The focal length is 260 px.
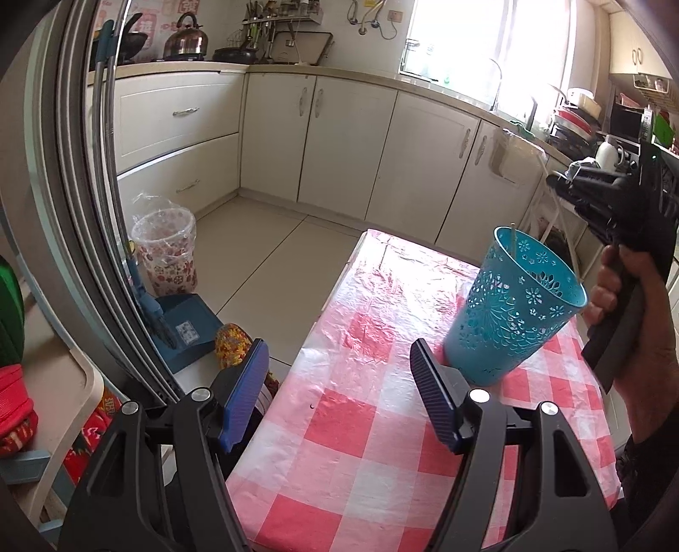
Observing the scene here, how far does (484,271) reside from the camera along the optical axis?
0.782ft

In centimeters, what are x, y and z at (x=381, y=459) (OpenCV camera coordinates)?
(3.9, 16.4, 19.1)

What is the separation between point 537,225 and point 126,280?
1.470 m

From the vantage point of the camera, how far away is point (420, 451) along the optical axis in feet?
0.656

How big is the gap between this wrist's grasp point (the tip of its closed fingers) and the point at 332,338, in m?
0.160

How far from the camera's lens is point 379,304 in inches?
13.65

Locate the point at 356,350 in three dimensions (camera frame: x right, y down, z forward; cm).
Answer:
(2.1, 8.3, 28.2)

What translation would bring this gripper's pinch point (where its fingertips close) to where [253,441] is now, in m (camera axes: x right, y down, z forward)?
(-0.069, 0.102, 0.046)

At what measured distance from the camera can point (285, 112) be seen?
3.492 ft

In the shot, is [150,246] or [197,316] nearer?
[150,246]

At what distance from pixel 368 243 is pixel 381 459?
338 mm

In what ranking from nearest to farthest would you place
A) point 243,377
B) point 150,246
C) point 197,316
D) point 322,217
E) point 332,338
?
point 243,377 < point 332,338 < point 150,246 < point 197,316 < point 322,217

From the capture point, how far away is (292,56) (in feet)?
3.813

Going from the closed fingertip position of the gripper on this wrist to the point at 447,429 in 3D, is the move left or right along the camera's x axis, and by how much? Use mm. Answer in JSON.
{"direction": "right", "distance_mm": 36}

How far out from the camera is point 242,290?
2.997 feet

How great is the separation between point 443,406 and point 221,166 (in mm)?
1387

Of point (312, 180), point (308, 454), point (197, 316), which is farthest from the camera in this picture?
point (312, 180)

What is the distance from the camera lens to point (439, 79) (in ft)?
3.906

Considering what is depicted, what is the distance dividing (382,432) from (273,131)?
1.322 meters

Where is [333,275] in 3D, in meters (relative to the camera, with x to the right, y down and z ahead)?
(-0.016, -0.001, 1.072)

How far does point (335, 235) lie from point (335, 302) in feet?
3.284

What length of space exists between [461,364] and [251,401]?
0.867 ft

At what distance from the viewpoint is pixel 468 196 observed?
1057 mm

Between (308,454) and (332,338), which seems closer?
(308,454)

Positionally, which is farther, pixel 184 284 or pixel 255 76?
pixel 255 76

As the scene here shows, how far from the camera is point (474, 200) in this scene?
41.64 inches

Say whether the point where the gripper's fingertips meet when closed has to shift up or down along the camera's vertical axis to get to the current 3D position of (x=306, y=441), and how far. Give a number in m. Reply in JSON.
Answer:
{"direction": "down", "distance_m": 0.108}
